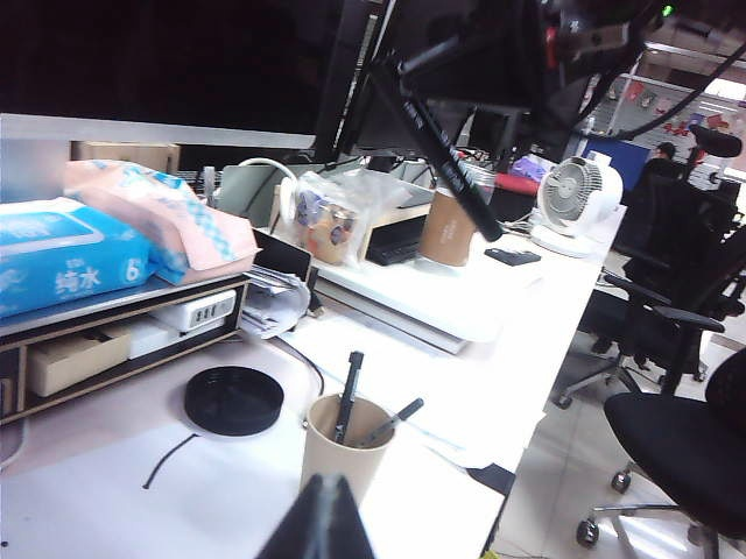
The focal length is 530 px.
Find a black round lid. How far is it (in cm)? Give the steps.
Pixel: (229, 401)
Endpoints: (184, 400), (282, 400)
Apparent size = 282 - 184 = 98 px
Actual size ~ 9.8 cm
Depth = focal length * actual size / apparent size = 530 * 9.8 / 98 = 53.0 cm
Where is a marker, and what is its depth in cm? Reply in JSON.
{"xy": [374, 436], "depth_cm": 44.5}
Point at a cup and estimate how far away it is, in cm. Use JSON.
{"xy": [324, 457], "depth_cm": 40.5}
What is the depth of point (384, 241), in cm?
98.5
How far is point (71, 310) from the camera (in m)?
0.42
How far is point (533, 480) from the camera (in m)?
1.76
